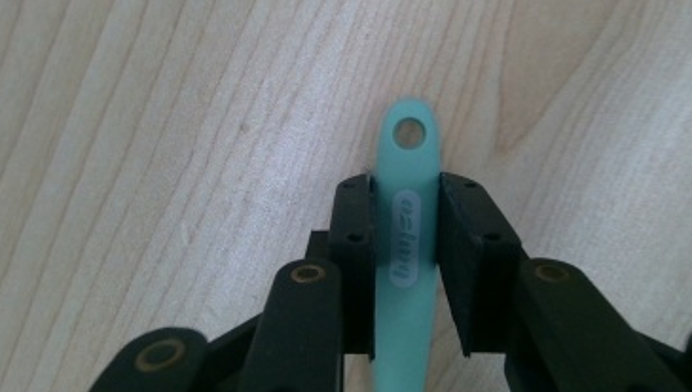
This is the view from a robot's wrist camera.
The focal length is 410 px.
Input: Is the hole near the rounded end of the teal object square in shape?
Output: No, the hole is round.
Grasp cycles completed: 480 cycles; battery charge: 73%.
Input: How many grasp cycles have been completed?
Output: A total of 480 grasp cycles have been completed.
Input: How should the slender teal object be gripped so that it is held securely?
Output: It should be gripped evenly from both of its long sides with moderate pressure.
Input: Point 537,317 vs point 531,57, which is nearer the lens?
Output: point 537,317
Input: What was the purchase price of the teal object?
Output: The photo cannot show its price.
